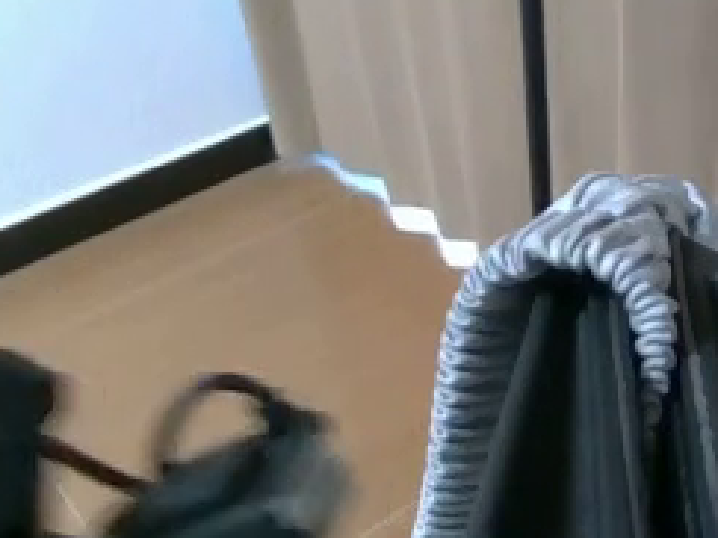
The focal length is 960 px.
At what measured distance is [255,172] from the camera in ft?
7.24

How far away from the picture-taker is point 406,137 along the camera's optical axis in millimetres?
1647

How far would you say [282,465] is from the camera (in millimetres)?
315

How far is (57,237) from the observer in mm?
2179

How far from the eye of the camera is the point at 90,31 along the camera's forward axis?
82.22 inches

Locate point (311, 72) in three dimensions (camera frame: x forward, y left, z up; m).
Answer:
(1.749, 0.069, 0.342)

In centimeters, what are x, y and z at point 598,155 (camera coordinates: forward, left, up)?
(122.9, -31.4, 15.0)

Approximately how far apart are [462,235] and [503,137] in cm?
28.6

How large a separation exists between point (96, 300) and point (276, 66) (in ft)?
1.81

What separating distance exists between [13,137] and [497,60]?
4.041ft

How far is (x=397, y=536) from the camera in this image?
1.28 m

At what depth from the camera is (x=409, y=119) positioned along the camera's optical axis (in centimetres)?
159.8

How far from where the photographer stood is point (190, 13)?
213.4 cm

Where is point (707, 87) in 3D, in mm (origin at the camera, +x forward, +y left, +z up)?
(993, -376, 198)

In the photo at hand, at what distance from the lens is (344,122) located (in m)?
1.78

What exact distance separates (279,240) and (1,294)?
547mm
